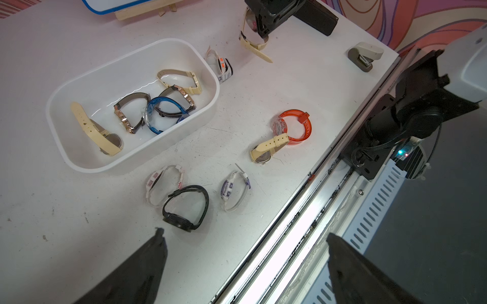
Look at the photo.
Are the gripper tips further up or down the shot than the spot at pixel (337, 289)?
up
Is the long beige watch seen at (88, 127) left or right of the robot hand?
left
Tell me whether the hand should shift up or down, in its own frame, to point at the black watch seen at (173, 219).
down
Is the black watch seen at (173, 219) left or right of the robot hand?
left
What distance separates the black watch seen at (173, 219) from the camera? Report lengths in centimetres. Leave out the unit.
23
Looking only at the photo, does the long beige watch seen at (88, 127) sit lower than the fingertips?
no
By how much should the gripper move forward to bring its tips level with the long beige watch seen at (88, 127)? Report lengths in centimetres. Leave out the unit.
18
